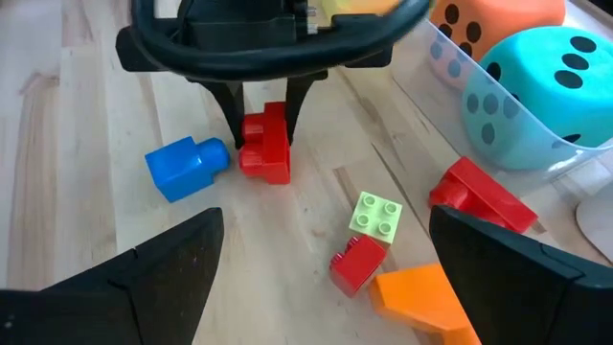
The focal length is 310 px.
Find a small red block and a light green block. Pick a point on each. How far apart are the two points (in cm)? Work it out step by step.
Small red block: at (354, 264), depth ≈ 19.3 cm
Light green block: at (375, 217), depth ≈ 22.2 cm
Offset in the image plane ≈ 3.2 cm
Depth offset = 22.2 − 19.3 = 2.9 cm
Total distance = √(offset in the image plane² + depth offset²) = √(3.2² + 2.9²) = 4.3 cm
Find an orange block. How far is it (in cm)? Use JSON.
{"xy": [414, 298], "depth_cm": 18.3}
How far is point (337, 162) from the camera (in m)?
0.270
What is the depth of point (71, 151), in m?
0.276
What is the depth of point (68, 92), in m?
0.313
